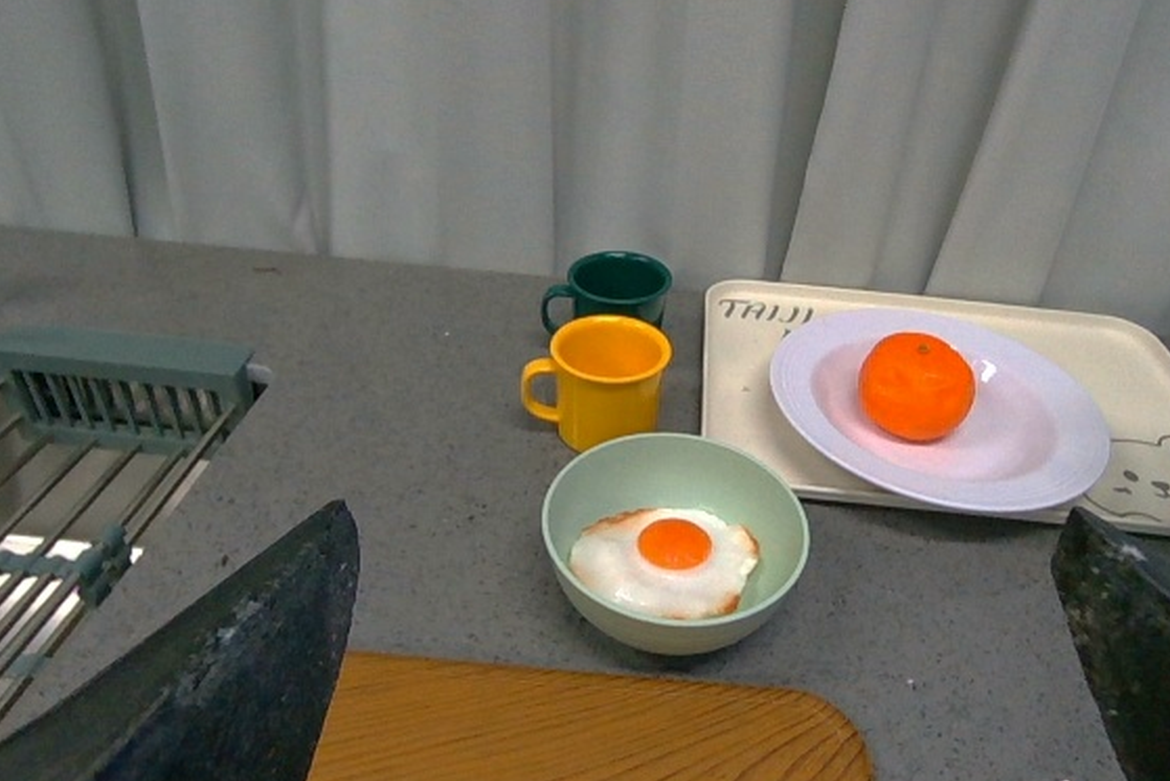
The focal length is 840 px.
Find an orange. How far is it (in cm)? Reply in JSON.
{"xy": [913, 384], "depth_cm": 54.4}
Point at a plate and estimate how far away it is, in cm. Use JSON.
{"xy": [1030, 447], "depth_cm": 57.5}
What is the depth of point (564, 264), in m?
0.764
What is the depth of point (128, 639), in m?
0.414
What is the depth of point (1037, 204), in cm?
66.5
